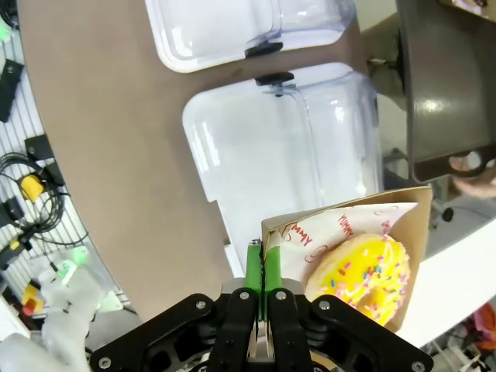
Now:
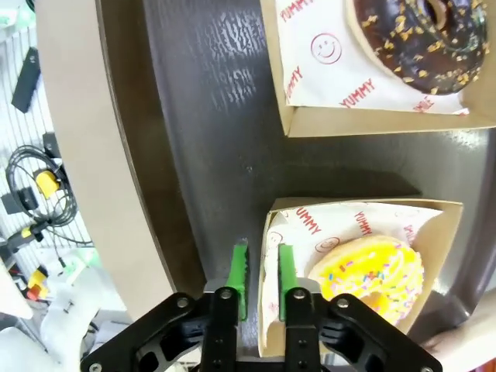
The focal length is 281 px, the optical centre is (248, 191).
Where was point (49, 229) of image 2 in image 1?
[37, 236]
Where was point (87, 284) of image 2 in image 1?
[81, 283]
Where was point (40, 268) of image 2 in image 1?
[32, 282]
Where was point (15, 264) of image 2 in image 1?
[7, 286]
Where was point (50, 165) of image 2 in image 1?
[35, 168]
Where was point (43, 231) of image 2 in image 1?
[31, 240]
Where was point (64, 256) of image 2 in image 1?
[55, 261]
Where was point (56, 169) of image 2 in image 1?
[41, 171]
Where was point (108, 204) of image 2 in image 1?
[99, 183]
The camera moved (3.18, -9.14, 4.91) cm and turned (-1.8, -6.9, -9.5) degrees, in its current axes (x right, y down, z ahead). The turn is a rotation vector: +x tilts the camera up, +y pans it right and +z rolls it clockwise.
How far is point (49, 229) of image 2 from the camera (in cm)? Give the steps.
Same point in image 1: (37, 236)
Lens distortion: too large to triangulate
Estimated depth ≈ 63.2 cm
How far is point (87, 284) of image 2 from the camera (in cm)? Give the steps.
Same point in image 1: (81, 283)
Lens distortion: too large to triangulate
Estimated depth ≈ 63.2 cm
